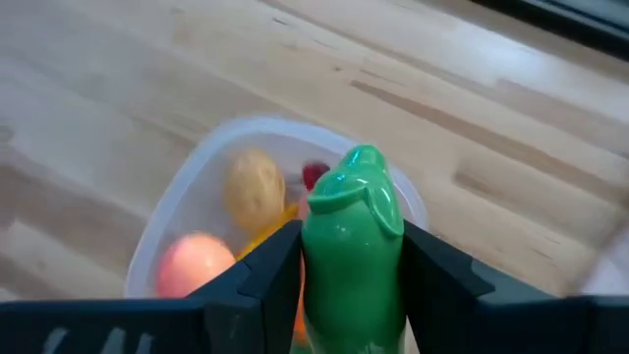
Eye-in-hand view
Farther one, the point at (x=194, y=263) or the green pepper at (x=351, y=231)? the point at (x=194, y=263)
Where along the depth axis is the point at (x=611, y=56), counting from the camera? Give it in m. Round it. 0.29 m
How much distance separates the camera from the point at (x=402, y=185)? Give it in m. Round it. 0.24 m
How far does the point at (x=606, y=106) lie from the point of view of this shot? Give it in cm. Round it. 28 cm
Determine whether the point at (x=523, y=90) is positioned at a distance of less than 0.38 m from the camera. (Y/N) Y
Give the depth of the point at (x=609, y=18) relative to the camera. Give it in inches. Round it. 12 in
